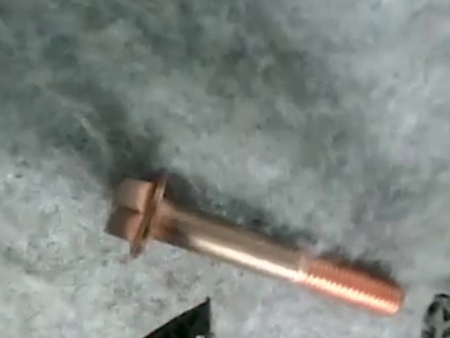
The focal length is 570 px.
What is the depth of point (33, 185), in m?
0.134
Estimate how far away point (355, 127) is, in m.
0.132
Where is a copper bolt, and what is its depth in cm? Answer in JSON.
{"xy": [249, 250], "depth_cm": 13.6}
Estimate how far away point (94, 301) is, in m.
0.145
